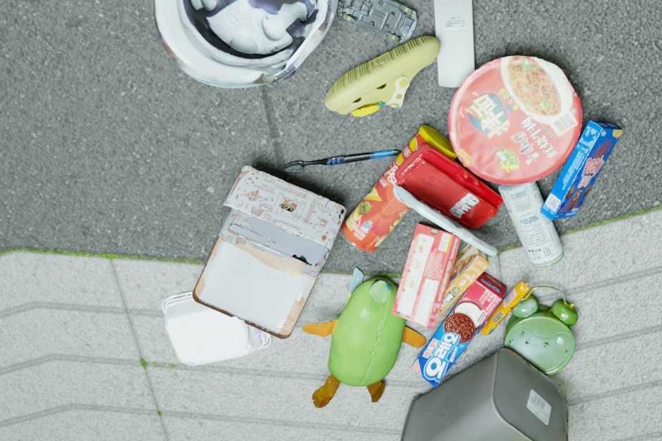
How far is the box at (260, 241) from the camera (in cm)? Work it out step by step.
Edge pixels: (295, 185), (237, 318)
True span ≈ 23.2 cm
Apparent span = √((295 - 237)² + (318 - 185)²) = 145 px
Focal length ≈ 650 px
Distance = focal length × true span / apparent span = 650 × 23.2 / 145 = 104.0 cm
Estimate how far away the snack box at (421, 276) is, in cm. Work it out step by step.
Edge pixels: (440, 229), (411, 323)
True span ≈ 15.7 cm
Apparent span = √((440 - 411)² + (323 - 229)²) = 98 px
Distance = focal length × true span / apparent span = 650 × 15.7 / 98 = 104.1 cm
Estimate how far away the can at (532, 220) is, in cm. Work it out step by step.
Edge pixels: (516, 184), (551, 265)
True span ≈ 13.8 cm
Apparent span = √((551 - 516)² + (265 - 184)²) = 88 px
Distance = focal length × true span / apparent span = 650 × 13.8 / 88 = 101.9 cm
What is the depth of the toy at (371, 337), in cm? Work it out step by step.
Edge pixels: (391, 279), (316, 407)
True span ≈ 25.0 cm
Apparent span = √((391 - 316)² + (407 - 279)²) = 148 px
Distance = focal length × true span / apparent span = 650 × 25.0 / 148 = 109.8 cm
